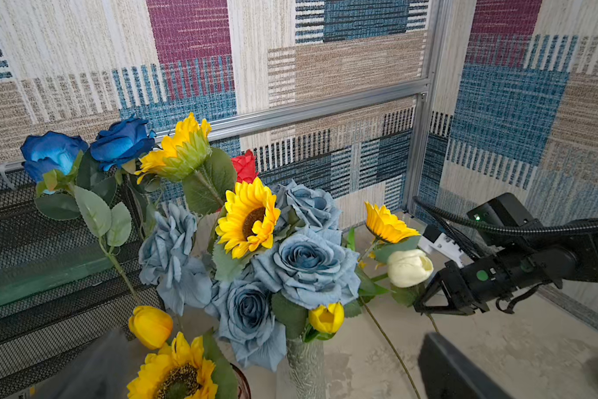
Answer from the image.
Operator: Going from the top of the image toward the bottom, which do you get to later: the small sunflower at (256, 230) or the close sunflower at (186, 149)?
Robot: the small sunflower
Operator: Scanning upward from the bottom edge of the image, which of the close sunflower at (186, 149) or the small sunflower at (256, 230) do you hit last?
Robot: the close sunflower
Operator: Could the gripper sweep through the whole right half of the photo and hit the big sunflower at (171, 394)?
Robot: no
